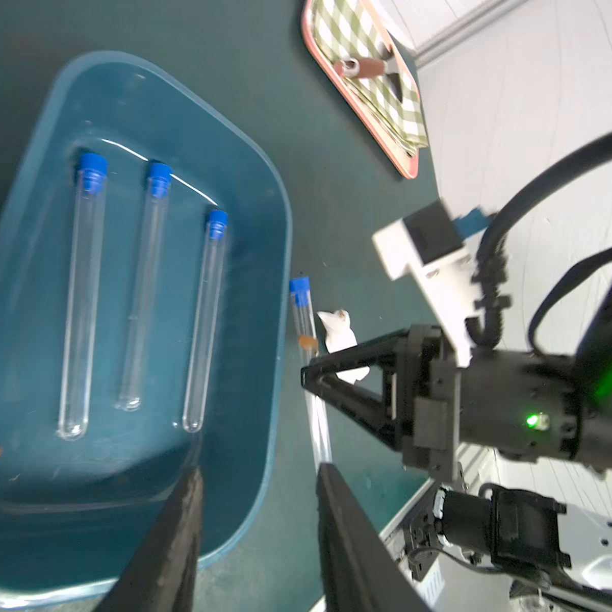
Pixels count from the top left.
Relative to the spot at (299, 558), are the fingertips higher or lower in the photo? Higher
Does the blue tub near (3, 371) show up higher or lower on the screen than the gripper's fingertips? Higher
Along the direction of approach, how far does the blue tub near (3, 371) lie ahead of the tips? ~78 millimeters
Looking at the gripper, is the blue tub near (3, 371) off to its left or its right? Left
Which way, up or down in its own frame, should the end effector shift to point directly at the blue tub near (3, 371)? Down
